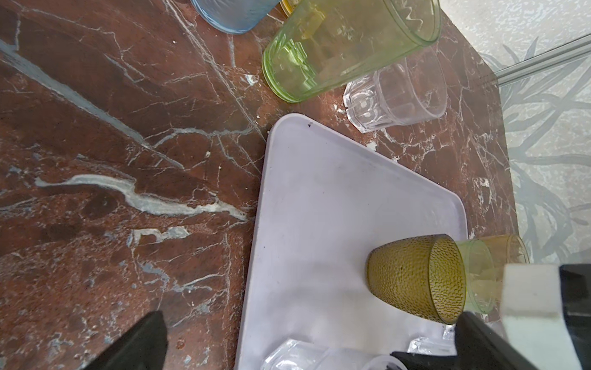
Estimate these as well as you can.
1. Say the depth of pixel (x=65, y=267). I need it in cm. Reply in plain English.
The depth is 16.7 cm.
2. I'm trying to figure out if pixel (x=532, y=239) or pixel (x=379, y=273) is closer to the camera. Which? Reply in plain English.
Pixel (x=379, y=273) sits closer.
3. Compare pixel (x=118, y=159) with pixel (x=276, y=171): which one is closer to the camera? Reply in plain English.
Pixel (x=118, y=159) is closest.
